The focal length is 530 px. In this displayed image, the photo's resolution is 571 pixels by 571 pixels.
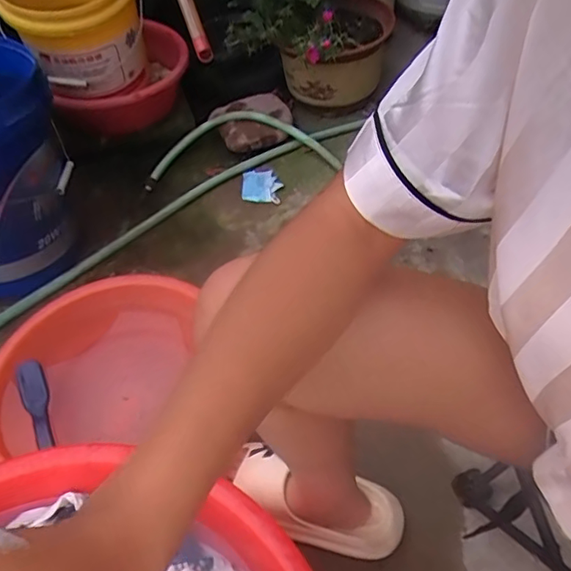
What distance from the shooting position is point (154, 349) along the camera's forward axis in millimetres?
874

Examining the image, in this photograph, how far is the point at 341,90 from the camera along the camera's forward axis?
4.053 ft

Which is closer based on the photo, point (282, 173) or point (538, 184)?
point (538, 184)

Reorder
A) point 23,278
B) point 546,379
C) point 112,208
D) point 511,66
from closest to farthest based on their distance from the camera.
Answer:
point 511,66 < point 546,379 < point 23,278 < point 112,208

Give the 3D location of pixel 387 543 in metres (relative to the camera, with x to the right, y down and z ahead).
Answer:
(0.127, 0.319, 0.662)

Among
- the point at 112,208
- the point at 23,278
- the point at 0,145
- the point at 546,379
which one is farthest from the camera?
the point at 112,208

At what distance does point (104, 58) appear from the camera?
1.04 metres

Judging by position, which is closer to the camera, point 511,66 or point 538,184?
point 511,66

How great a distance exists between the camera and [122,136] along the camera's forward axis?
3.870 ft

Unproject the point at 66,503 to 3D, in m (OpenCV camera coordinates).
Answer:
(-0.248, 0.247, 0.606)

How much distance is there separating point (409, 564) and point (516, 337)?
459 mm

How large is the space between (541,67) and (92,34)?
0.96 m

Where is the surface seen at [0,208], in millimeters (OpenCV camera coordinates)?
(-458, -124, 859)

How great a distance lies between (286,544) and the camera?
1.715 feet

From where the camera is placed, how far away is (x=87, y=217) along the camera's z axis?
1046 mm

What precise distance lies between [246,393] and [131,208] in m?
0.96

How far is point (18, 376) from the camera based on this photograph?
792 mm

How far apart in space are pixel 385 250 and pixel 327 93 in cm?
98.9

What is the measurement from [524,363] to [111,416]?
0.63 metres

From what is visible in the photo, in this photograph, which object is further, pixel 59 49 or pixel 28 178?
pixel 59 49

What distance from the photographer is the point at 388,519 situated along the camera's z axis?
675 mm

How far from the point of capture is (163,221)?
3.623 ft

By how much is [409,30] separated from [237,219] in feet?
2.71
